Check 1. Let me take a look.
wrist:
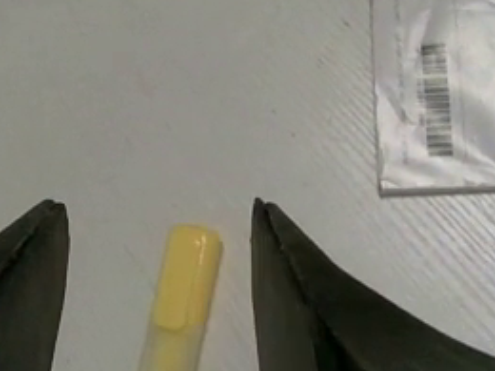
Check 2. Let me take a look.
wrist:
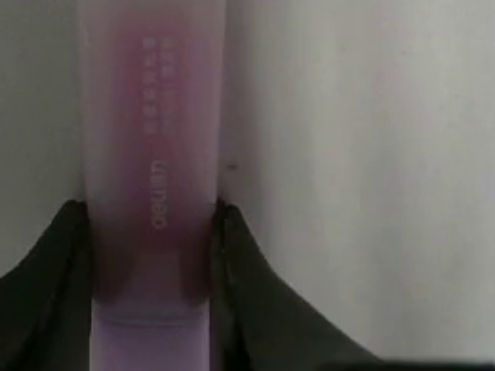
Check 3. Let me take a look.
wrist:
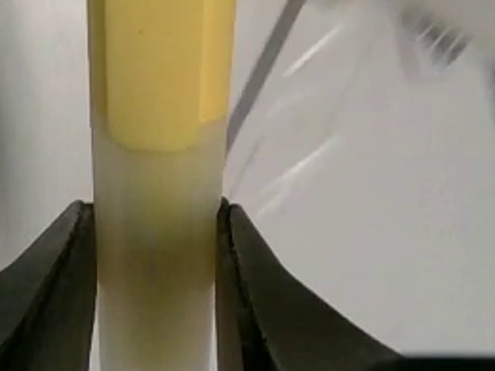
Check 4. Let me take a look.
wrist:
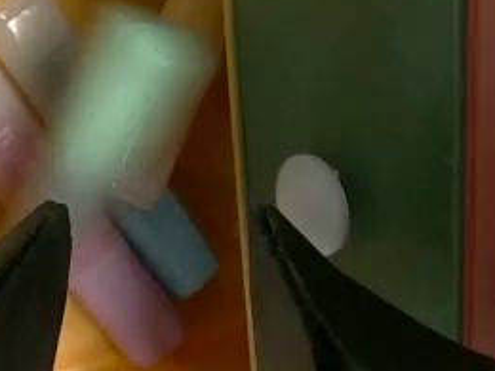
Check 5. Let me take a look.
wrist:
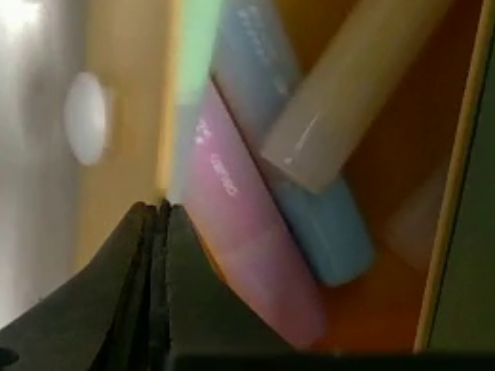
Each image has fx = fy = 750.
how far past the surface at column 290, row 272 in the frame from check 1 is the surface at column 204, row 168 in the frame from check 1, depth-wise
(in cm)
About 23.4 cm.
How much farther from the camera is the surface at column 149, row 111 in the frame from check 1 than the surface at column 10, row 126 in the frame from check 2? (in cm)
22.0 cm.
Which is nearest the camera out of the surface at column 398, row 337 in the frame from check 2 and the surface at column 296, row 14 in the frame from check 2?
The surface at column 296, row 14 in the frame from check 2.
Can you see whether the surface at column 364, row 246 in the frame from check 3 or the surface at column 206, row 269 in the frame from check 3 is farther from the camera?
The surface at column 364, row 246 in the frame from check 3.
